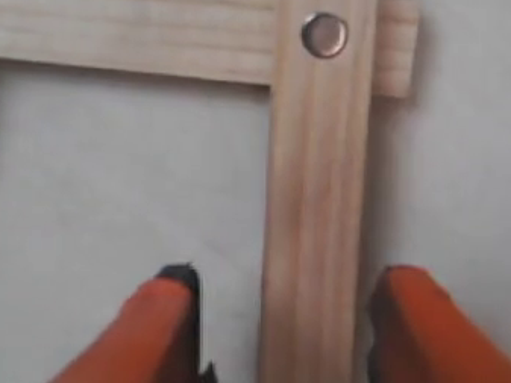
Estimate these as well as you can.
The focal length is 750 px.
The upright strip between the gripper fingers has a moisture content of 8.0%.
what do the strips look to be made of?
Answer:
They look like they're made of wood.
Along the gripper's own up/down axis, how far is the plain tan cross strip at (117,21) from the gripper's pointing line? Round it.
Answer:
Up: 0.04m.
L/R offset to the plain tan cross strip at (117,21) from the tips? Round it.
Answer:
Left: 0.03m.
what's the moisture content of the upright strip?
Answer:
The upright strip's moisture content is 8.0%.
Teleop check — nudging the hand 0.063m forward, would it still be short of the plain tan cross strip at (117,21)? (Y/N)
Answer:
N.
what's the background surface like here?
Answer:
plain pale grey surface
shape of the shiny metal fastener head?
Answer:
round
